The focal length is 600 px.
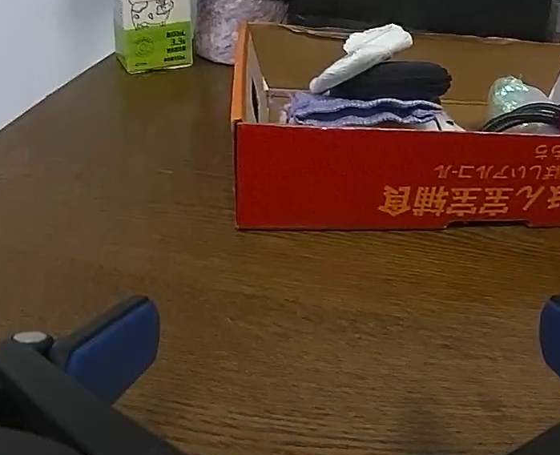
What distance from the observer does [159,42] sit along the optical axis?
0.59 meters

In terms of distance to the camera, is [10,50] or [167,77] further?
[10,50]

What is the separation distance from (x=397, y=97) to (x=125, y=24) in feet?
1.07

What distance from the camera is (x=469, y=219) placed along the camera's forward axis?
0.37m

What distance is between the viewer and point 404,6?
550mm

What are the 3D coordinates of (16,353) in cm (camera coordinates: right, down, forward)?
(-4.5, 2.2, 9.5)

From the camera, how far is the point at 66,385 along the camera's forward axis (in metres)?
0.09

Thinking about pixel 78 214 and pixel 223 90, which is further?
pixel 223 90

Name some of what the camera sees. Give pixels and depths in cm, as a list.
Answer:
- wooden bench (113,197): 39.6 cm

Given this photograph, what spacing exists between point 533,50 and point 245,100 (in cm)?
32.4

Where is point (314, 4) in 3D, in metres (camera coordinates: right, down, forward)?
(0.032, -0.223, 0.571)

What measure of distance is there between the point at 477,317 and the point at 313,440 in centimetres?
11.8

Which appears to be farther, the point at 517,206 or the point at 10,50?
the point at 10,50

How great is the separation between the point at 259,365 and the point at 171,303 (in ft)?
0.20

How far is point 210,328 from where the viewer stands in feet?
0.97

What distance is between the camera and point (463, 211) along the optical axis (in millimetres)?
363

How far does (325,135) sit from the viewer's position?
1.073 feet

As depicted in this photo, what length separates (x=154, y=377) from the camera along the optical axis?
0.878 feet
